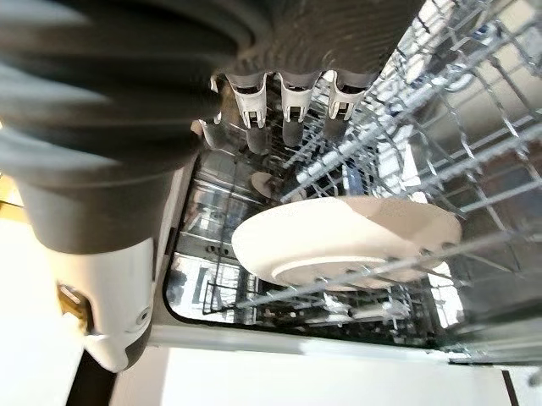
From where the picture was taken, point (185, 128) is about 6.1 cm away.
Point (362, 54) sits 7.8 cm from the camera.
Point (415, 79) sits 35.9 cm from the camera.
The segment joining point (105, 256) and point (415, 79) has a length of 43.0 cm.
